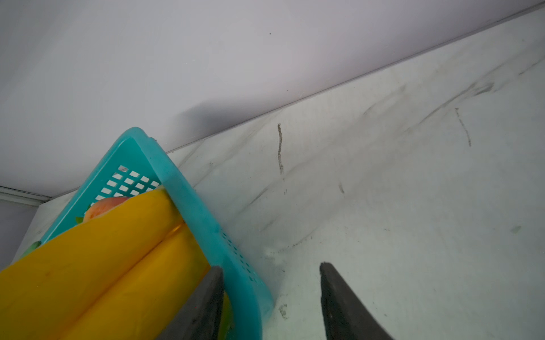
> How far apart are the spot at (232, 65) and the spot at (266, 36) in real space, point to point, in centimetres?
5.4 centimetres
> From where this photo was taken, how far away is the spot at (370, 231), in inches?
6.5 inches
